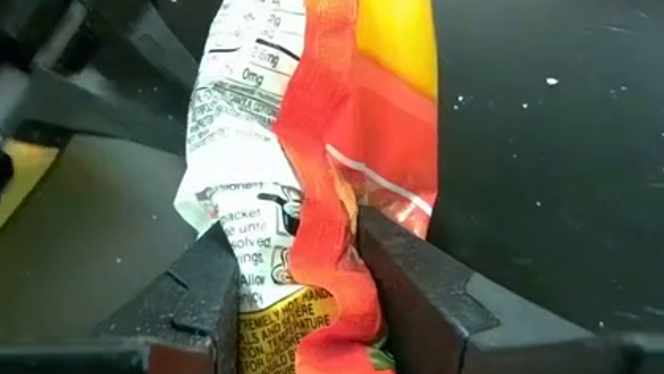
**How far is pixel (148, 159) from where the picture was taken, in cm? No need to be exact. Reply in plain English.**
The camera is 28 cm from pixel (148, 159).

**How far is pixel (602, 292) from where the picture was taken, in cm? No need to be exact. Reply in plain English.**
The camera is 14 cm from pixel (602, 292).

**How far is pixel (518, 56) from where the picture was taken, in cm? No need to be exact. Reply in plain English.**
The camera is 19 cm from pixel (518, 56).

**How far is pixel (59, 328) from where the picture was taken, in cm? No need to be exact. Reply in plain English.**
The camera is 24 cm from pixel (59, 328).

**How far is pixel (122, 118) from where the picture was taken, in cm? No need to be exact. Reply in plain English.**
The camera is 19 cm from pixel (122, 118).

**How far is pixel (450, 164) from where the picture was taken, in cm? No need to be exact. Reply in plain English.**
The camera is 19 cm from pixel (450, 164).

